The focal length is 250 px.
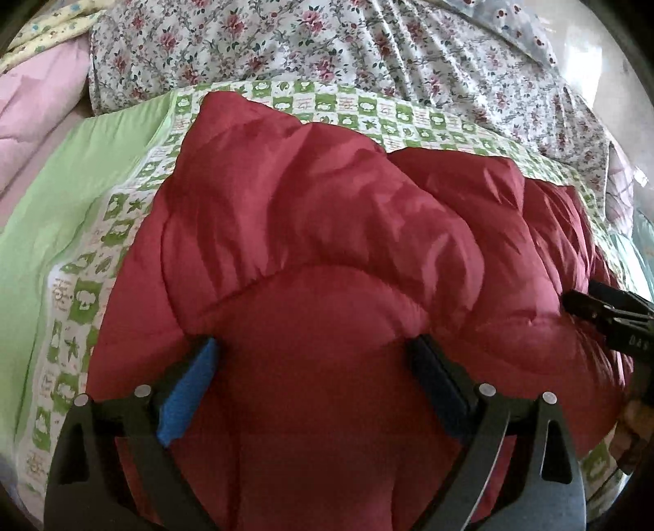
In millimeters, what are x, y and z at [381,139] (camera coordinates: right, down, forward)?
(113, -218, 382)

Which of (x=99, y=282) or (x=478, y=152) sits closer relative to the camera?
(x=99, y=282)

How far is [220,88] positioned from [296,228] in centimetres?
44.3

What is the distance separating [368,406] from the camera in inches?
3.42

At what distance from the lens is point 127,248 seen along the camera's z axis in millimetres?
205

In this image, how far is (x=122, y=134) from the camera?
350mm

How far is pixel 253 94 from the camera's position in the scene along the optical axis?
37.7 centimetres

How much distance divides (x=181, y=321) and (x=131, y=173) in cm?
34.0

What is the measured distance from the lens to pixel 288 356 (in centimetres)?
9.7

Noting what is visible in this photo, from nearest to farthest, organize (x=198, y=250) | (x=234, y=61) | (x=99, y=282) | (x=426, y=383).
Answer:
(x=426, y=383), (x=198, y=250), (x=99, y=282), (x=234, y=61)

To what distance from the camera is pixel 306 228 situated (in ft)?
0.384

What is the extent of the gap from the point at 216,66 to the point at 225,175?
1.443ft

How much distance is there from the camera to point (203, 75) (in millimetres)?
358

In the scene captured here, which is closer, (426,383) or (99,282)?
(426,383)

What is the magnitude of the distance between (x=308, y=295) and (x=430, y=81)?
53.6 cm

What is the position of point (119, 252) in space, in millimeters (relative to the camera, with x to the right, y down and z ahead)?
(-202, -16, 203)

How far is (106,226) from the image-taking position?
22.2cm
